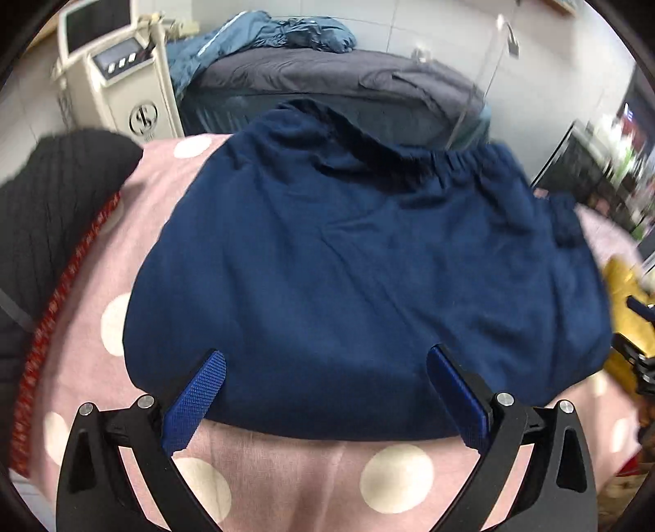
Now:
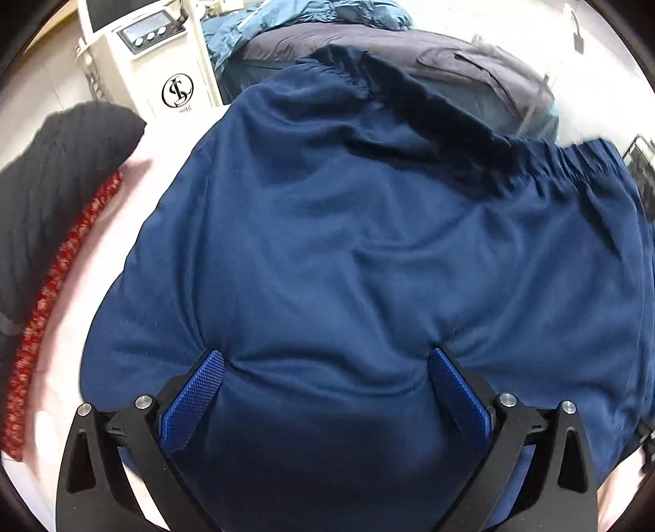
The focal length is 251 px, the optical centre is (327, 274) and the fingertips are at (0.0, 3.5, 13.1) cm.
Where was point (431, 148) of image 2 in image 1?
[365, 167]
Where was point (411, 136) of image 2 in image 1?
[354, 160]
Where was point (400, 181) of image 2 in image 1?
[347, 190]
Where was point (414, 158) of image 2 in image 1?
[355, 174]
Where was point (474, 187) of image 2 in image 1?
[395, 188]
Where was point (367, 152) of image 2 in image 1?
[327, 172]
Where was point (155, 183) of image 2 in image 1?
[153, 202]
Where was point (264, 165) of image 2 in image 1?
[251, 188]
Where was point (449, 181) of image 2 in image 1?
[378, 186]
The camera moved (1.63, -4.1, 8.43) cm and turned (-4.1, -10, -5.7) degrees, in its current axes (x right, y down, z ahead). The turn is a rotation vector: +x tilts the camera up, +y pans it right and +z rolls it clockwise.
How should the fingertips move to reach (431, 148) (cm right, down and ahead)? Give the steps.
In image 1: (365, 167)
Lens distortion: too large to triangulate
Depth: about 16.0 cm
Right of the camera: about 7.8 cm
Down from the camera: about -9.5 cm
Offset = (right, down, depth) - fingertips = (7.8, -9.5, 16.0) - (0.0, 3.5, 13.1) = (7.8, -13.0, 2.9) cm
Between the fingers? no
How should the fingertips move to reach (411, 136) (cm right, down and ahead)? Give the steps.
In image 1: (354, 160)
Lens distortion: too large to triangulate
Depth: about 15.8 cm
Right of the camera: about 6.3 cm
Down from the camera: about -10.2 cm
Offset = (right, down, depth) - fingertips = (6.3, -10.2, 15.8) - (0.0, 3.5, 13.1) = (6.3, -13.7, 2.7) cm
Between the fingers? no
